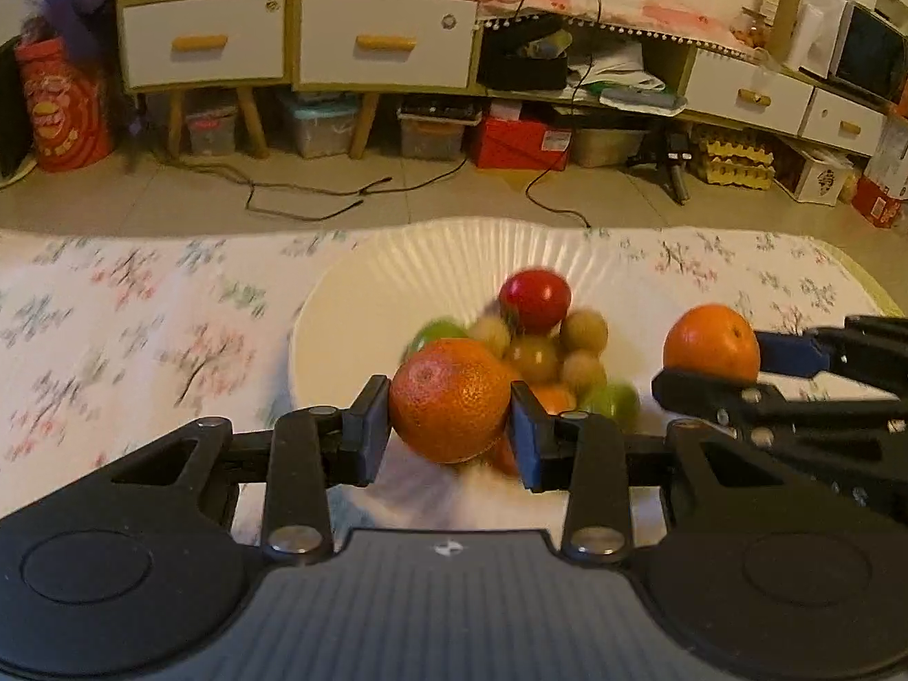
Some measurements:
1. Does the orange mandarin fit in 5.4 cm of space side to side?
Yes
2. Who's farther from the camera here, the orange mandarin or the floral cloth?
floral cloth
3. How far does the camera sit from the red tomato in cm? Number only.
26.1
4. Let's figure out how wide the red tomato is. I need it in cm. Number only.
3.9
5. Could you estimate how far the white fluted plate is from the camera in cm? Number only.
25.6
